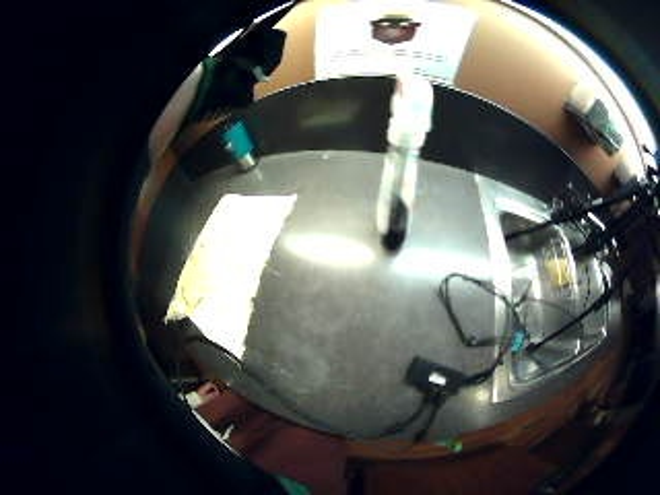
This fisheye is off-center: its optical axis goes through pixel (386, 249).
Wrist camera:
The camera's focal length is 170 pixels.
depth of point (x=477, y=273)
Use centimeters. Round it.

That's 29cm.

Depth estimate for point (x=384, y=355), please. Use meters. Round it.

The camera is 0.22m from point (x=384, y=355).

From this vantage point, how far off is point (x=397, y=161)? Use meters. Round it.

It's roughly 0.16m from the lens.

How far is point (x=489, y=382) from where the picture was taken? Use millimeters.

Roughly 198mm from the viewpoint.

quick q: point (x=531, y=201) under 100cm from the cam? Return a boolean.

true

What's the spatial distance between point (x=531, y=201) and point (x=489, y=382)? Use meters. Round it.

Around 0.52m, point to point.

